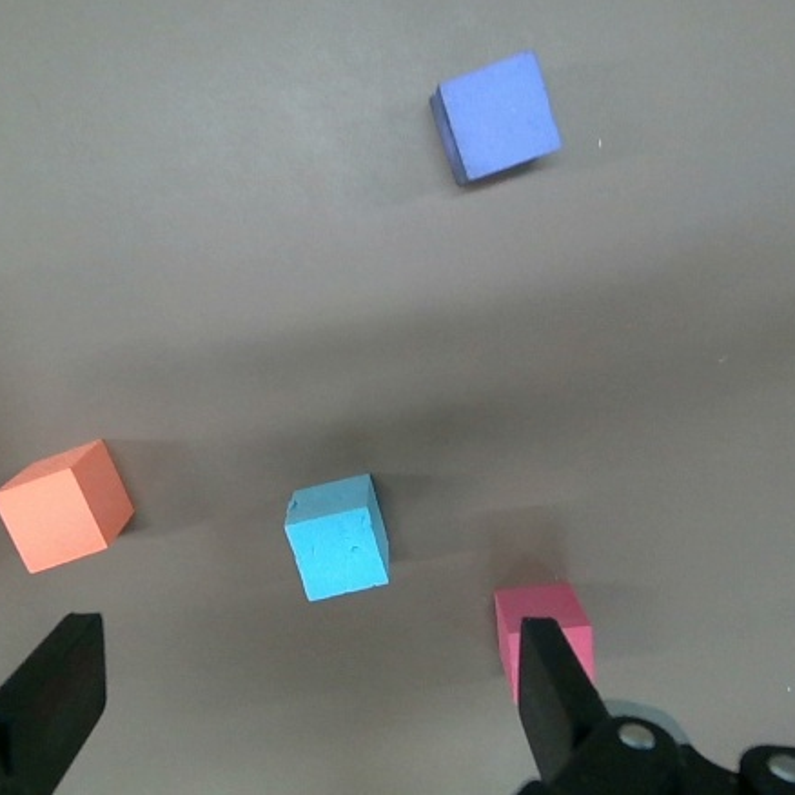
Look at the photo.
> Need to move the gripper toward the pink cube near column 554, row 599 — which way sideways should it go?
Right.
> What horizontal direction, left or right, takes the orange cube near column 66, row 505 to the sky-blue block near column 336, row 530 in this picture?
Right.
